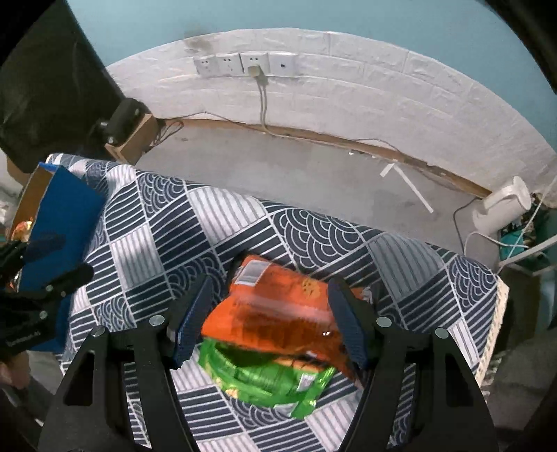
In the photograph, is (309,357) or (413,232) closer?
(309,357)

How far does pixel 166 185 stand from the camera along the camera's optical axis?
257mm

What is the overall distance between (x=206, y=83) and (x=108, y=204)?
585 mm

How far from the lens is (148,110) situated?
2.666 feet

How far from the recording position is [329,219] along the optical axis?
218mm

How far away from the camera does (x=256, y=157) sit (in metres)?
0.736

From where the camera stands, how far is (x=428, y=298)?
178 millimetres

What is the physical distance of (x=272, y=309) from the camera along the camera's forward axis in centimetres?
14.3

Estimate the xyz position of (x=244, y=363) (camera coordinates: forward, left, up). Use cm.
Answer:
(15.3, 2.1, -11.6)

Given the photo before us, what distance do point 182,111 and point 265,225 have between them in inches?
32.77

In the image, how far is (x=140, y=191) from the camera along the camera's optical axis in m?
0.266

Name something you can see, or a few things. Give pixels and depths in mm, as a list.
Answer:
- orange snack bag (278,313): 140 mm
- bright green bag (272,379): 144 mm

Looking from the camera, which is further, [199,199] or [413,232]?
[413,232]

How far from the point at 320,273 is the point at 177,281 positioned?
0.165 m

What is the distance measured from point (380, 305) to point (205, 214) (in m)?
0.220

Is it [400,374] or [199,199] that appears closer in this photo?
[400,374]

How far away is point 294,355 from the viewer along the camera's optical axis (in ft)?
0.524

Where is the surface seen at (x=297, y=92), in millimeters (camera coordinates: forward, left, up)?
(567, -87, 407)
